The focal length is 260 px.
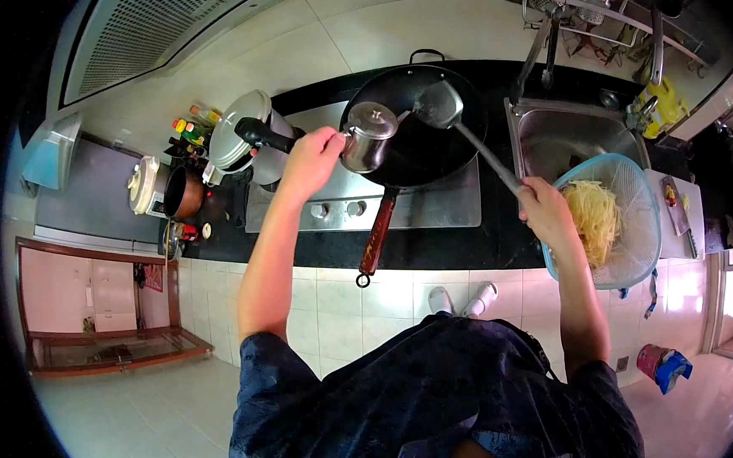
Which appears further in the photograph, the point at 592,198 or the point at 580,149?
the point at 580,149

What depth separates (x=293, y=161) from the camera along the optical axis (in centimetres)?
35.4

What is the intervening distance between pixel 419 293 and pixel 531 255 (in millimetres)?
836

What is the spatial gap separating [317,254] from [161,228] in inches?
44.30

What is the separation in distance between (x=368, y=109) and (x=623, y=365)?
1.797m

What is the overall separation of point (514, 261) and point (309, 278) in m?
1.270

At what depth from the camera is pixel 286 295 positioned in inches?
13.77

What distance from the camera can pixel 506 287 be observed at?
45.46 inches

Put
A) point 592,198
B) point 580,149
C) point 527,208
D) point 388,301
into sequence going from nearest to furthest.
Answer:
point 527,208 < point 592,198 < point 580,149 < point 388,301

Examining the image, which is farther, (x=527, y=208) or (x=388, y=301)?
(x=388, y=301)

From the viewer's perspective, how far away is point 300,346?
4.908ft

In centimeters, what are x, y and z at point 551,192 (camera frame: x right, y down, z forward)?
(25.9, -5.4, 29.5)

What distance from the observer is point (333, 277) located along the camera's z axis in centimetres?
152.2

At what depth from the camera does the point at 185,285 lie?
2042 mm

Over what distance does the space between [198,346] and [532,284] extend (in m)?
2.659

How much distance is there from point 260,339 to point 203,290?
2113 mm

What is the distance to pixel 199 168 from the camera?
948 mm

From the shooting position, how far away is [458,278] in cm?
128.8

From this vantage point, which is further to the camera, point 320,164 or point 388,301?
point 388,301

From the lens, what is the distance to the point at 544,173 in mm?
720

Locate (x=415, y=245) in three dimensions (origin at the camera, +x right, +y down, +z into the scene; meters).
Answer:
(0.122, 0.041, 0.638)

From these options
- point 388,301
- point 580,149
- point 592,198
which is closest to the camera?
point 592,198

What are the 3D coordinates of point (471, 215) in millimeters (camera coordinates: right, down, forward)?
(257, -34, 598)
